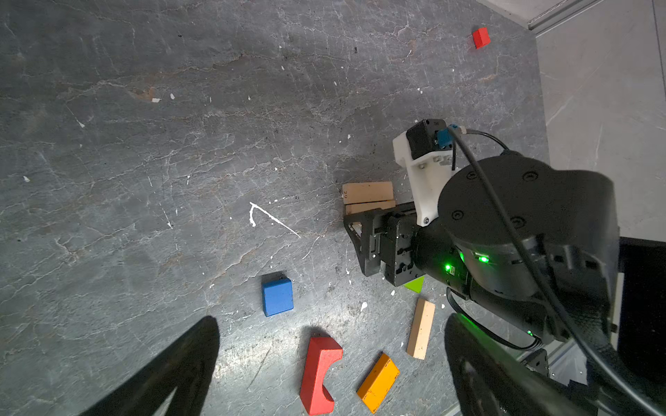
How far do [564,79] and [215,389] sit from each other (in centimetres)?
95.1

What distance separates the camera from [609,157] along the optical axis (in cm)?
56.3

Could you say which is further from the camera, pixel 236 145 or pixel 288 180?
pixel 288 180

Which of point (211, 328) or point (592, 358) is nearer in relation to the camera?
point (211, 328)

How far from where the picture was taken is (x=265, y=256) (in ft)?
0.856

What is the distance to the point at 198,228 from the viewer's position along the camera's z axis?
0.232m

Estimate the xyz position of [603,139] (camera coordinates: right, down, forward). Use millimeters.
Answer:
(660, -130, 569)

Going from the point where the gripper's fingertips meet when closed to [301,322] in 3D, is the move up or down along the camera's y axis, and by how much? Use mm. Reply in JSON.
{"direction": "down", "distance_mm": 89}

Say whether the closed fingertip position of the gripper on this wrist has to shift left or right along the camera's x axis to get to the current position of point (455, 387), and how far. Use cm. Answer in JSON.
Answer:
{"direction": "right", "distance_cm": 4.6}

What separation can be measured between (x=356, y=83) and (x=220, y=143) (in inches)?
7.92

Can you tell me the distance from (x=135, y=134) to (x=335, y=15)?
0.931ft

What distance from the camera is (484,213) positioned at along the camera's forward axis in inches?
4.84

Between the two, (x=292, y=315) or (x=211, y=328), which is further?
(x=292, y=315)

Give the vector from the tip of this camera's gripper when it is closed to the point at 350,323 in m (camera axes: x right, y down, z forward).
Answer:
(0.023, 0.105, 0.212)

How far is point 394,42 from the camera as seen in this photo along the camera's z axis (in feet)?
1.231

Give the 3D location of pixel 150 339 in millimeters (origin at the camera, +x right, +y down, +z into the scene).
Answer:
(-164, 121, 210)

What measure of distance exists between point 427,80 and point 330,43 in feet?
0.624

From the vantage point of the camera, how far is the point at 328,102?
0.311 m

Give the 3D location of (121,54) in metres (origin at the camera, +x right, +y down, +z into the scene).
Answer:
(-0.194, -0.122, 0.214)

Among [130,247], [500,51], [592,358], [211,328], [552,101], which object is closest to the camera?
[211,328]

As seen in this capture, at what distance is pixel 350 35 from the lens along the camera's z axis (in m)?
0.336

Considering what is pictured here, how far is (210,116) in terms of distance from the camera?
0.801 ft

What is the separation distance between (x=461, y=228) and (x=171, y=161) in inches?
9.92

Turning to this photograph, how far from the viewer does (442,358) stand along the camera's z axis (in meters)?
0.381

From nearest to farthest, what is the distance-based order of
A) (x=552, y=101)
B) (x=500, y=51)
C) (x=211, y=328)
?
(x=211, y=328) < (x=500, y=51) < (x=552, y=101)

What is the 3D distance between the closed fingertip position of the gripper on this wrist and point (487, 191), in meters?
0.105

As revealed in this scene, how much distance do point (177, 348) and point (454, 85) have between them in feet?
1.711
